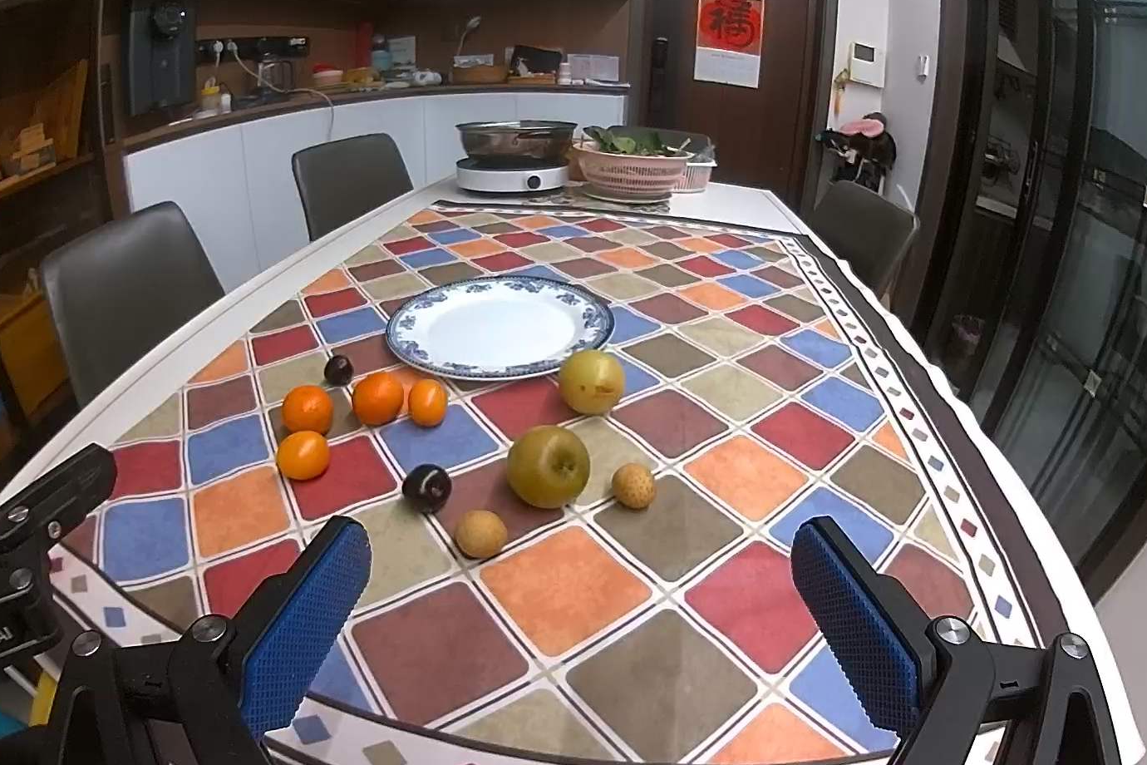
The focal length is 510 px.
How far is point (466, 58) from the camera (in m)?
2.10
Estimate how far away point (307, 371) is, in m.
0.42
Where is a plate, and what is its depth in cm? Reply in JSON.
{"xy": [501, 325], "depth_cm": 50.0}
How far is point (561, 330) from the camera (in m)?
0.50
